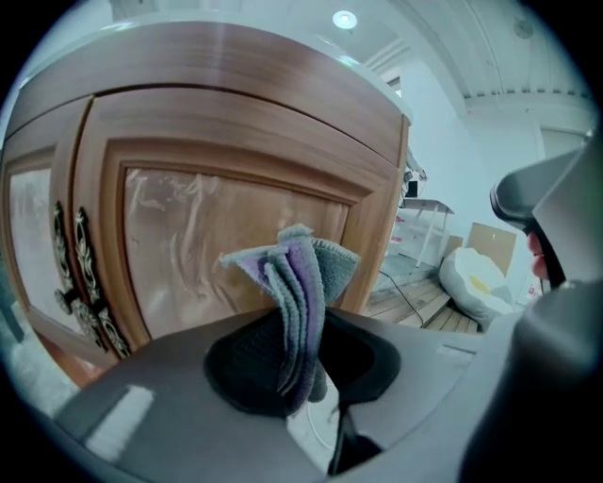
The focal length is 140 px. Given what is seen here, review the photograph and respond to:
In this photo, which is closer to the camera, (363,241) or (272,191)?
(272,191)

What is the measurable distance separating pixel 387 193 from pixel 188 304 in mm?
203

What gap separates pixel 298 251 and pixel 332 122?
100mm

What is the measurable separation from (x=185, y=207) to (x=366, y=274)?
17.1 cm

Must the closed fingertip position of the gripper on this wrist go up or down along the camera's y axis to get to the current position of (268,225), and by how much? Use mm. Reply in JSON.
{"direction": "up", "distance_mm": 63}

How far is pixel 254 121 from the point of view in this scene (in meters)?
0.070

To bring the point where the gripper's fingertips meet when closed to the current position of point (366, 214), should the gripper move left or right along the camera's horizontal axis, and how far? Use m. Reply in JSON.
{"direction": "right", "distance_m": 0.053}

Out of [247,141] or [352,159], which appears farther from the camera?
[352,159]

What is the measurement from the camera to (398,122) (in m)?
0.113

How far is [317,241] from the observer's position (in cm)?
9.5

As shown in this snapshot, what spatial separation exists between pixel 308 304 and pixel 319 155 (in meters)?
0.100

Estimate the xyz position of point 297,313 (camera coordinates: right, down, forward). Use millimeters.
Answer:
(-2, 46, 82)

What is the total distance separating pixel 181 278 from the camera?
0.277 ft

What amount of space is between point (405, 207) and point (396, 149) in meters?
2.388

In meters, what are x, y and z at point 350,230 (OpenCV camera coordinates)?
(0.046, -0.007, 0.125)

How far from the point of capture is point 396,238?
184.5 centimetres

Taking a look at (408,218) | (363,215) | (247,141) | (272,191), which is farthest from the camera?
(408,218)

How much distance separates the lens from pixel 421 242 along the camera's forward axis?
1712 millimetres

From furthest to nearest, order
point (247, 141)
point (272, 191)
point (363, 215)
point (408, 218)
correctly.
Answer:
1. point (408, 218)
2. point (363, 215)
3. point (272, 191)
4. point (247, 141)

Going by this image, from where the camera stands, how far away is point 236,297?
0.105 m

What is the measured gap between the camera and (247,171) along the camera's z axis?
8.1cm

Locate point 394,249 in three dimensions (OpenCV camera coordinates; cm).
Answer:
(132.2, 15.0, 179.2)

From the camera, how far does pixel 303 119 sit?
0.262ft

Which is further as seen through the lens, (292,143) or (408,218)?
(408,218)

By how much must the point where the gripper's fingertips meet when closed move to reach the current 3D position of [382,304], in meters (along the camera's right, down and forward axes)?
(0.483, 0.336, 0.625)

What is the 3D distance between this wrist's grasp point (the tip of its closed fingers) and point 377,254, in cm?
8.9

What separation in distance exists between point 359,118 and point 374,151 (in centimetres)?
3.3
